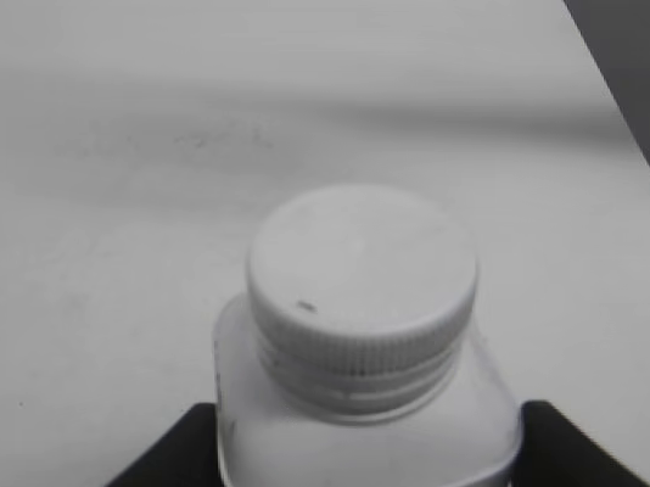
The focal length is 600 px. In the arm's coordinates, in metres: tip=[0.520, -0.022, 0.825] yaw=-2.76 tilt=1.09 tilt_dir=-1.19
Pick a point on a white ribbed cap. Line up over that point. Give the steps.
White ribbed cap: pixel (362, 294)
Where the gripper would land: (370, 449)
Gap right in the picture ≈ -0.003 m
Gap up in the picture ≈ 0.007 m
Picture right, in the arm's axes = (cos(yaw), sin(yaw)) = (cos(-2.76), sin(-2.76)) = (-0.928, -0.372)
Picture up, in the arm's axes = (-sin(yaw), cos(yaw)) = (0.372, -0.928)
Move = gap right · picture right + gap up · picture up = -0.003 · (-0.928, -0.372) + 0.007 · (0.372, -0.928) = (0.005, -0.005) m
Target = tip + move = (0.520, -0.022) + (0.005, -0.005) = (0.525, -0.027) m
Length of the move = √(0.005² + (-0.005)²) = 0.007 m
Lined up already (within 0.02 m)? 0.007 < 0.02, so yes
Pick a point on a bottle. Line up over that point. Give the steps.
Bottle: pixel (364, 486)
Where the gripper would land: (370, 449)
Gap right in the picture ≈ -0.001 m
Gap up in the picture ≈ -0.014 m
Picture right, in the arm's axes = (cos(yaw), sin(yaw)) = (cos(-2.76), sin(-2.76)) = (-0.928, -0.372)
Picture up, in the arm's axes = (-sin(yaw), cos(yaw)) = (0.372, -0.928)
Move = gap right · picture right + gap up · picture up = -0.001 · (-0.928, -0.372) + (-0.014) · (0.372, -0.928) = (-0.004, 0.013) m
Target = tip + move = (0.520, -0.022) + (-0.004, 0.013) = (0.516, -0.009) m
Length of the move = √((-0.004)² + 0.013²) = 0.014 m
Lined up already (within 0.02 m)? 0.014 < 0.02, so yes
